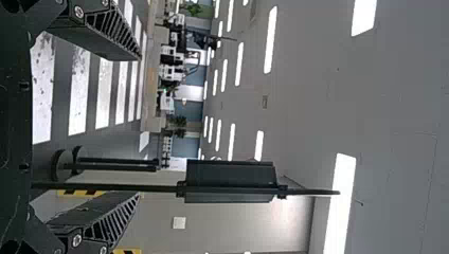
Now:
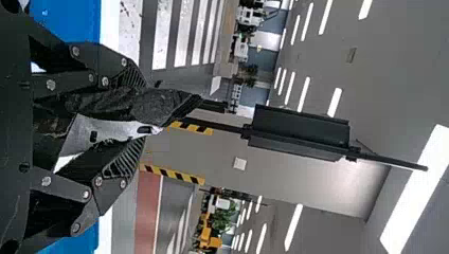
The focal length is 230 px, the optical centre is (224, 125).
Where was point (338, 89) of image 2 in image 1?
[260, 132]
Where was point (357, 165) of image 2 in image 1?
[288, 202]
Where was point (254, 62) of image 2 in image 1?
[182, 114]
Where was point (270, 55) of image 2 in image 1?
[196, 106]
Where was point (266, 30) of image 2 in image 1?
[189, 83]
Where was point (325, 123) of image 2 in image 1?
[252, 167]
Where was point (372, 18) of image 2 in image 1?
[275, 72]
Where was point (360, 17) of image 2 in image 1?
[265, 71]
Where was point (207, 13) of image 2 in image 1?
[128, 72]
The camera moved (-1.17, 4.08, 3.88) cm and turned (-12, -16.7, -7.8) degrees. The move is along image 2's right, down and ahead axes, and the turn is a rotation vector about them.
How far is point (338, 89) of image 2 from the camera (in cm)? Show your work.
Match in image 1: (260, 132)
Lens distortion: small
With the camera's turn undone = (260, 132) rotated by (12, 16.7, 7.8) degrees = (337, 92)
Shift in y = 92 - 89 = 3 px, too small to triangulate
Estimated depth ≈ 395.7 cm
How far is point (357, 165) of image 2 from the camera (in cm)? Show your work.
Match in image 1: (288, 202)
Lens distortion: small
With the camera's turn undone = (288, 202) rotated by (12, 16.7, 7.8) degrees = (354, 170)
Shift in y = 170 - 165 = 5 px, too small to triangulate
Estimated depth ≈ 232.5 cm
